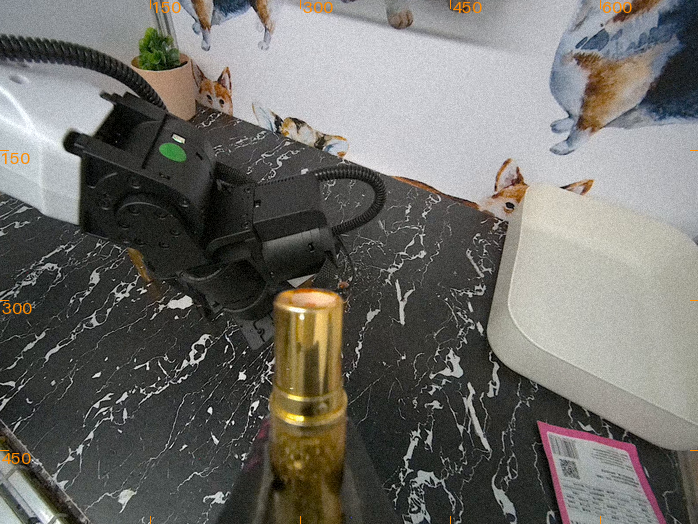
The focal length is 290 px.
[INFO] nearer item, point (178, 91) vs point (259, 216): point (259, 216)
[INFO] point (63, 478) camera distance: 267 millimeters
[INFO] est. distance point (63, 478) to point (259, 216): 346 millimeters
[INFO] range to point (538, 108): 536 millimeters
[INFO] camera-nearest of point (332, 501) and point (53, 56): point (332, 501)
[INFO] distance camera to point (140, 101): 167 millimeters
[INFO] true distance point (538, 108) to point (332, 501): 635 millimeters
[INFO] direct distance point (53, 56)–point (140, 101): 41 millimeters
